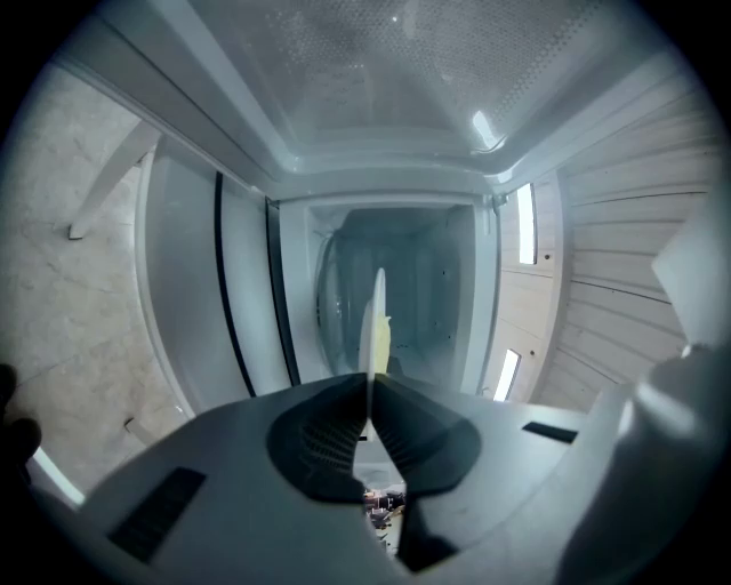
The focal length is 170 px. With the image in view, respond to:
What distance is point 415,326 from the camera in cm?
40.7

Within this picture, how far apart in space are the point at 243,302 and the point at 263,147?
0.386 feet

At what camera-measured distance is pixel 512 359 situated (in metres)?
1.468

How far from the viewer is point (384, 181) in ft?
0.397

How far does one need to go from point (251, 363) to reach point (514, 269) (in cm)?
264.8

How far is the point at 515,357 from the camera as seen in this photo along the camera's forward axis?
4.669 feet

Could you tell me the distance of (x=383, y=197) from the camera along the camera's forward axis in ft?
0.464

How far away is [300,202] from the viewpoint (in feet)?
0.469

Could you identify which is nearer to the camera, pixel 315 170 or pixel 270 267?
pixel 315 170

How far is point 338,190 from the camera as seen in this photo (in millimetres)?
129

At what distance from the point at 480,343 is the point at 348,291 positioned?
29.5 centimetres

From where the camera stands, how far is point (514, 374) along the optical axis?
4.653 ft

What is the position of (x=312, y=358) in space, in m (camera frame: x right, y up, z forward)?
(-0.059, -0.074, 0.173)

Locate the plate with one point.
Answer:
(374, 325)

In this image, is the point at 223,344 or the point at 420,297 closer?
the point at 223,344

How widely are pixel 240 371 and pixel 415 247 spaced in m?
0.371

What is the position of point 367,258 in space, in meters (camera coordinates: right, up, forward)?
(0.000, 0.071, 0.387)

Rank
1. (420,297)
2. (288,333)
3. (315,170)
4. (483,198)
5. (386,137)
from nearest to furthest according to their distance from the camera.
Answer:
(386,137)
(315,170)
(483,198)
(288,333)
(420,297)
